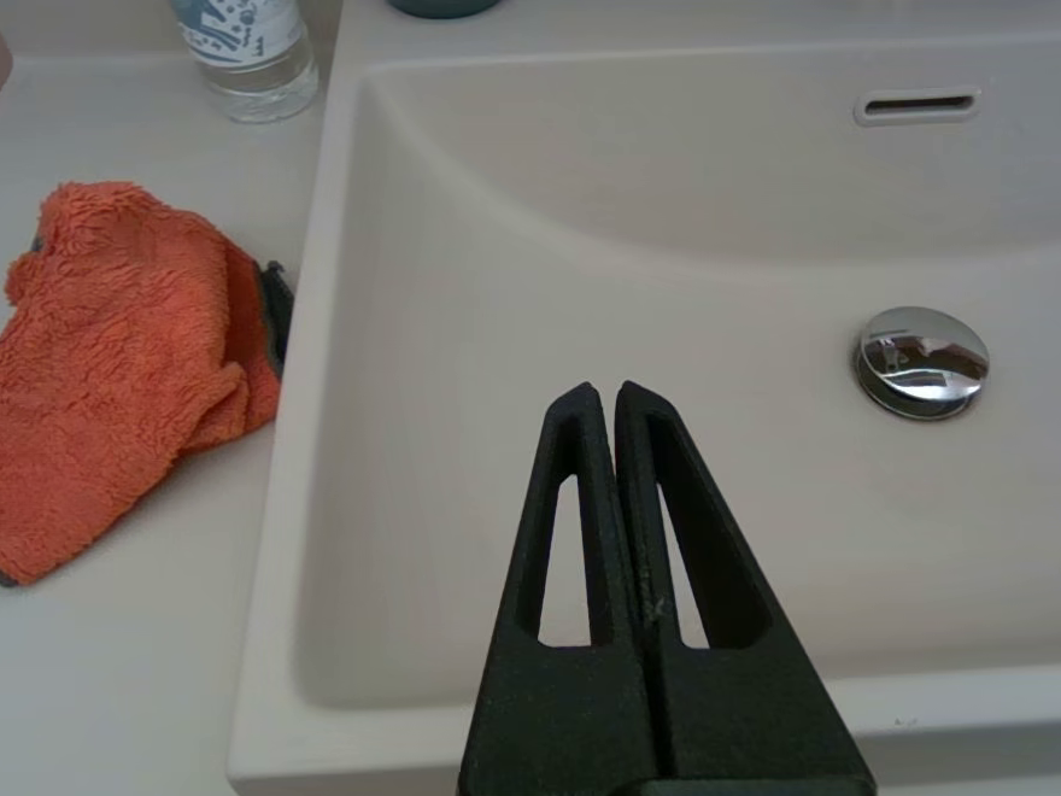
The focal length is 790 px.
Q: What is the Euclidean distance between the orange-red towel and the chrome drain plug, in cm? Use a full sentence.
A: The chrome drain plug lies at a distance from the orange-red towel of about 38.7 centimeters.
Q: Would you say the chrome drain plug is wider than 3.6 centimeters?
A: Yes
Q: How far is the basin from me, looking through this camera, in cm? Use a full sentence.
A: The photo places the basin at a depth of 46.2 centimeters.
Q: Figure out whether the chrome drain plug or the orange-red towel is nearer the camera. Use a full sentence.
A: In the depth comparison of the orange-red towel and the chrome drain plug, the closer one is the orange-red towel.
